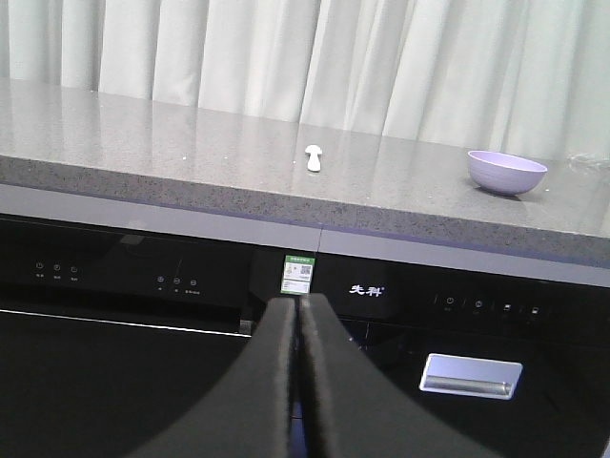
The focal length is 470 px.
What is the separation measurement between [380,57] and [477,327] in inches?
28.91

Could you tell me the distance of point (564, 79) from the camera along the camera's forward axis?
1.243 metres

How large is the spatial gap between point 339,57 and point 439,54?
259 mm

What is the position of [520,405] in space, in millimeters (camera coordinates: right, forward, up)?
(390, 826, -338)

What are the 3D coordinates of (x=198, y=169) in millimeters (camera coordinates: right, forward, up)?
(-144, 716, 61)

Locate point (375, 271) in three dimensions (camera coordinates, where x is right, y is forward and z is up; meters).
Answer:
(0.124, 0.730, -0.095)

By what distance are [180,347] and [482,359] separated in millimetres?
492

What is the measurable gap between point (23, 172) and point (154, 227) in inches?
7.31

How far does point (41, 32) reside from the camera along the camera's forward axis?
1.224m

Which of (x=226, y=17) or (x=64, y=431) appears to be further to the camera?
(x=226, y=17)

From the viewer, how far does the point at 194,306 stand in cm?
73.8

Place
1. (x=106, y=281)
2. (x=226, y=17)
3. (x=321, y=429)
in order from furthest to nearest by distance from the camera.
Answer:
(x=226, y=17)
(x=106, y=281)
(x=321, y=429)

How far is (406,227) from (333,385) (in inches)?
24.75

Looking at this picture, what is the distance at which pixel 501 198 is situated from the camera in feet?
2.685

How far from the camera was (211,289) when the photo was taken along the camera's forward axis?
28.72 inches

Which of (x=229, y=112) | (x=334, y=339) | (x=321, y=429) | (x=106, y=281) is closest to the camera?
(x=321, y=429)

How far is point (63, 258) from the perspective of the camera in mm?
699

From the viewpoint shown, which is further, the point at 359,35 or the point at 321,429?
the point at 359,35

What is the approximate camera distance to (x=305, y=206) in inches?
26.58

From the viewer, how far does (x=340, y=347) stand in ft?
0.300

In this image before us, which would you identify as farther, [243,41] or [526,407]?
[243,41]

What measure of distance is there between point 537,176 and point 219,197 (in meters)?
0.531

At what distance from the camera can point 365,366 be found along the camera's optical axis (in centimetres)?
8.5
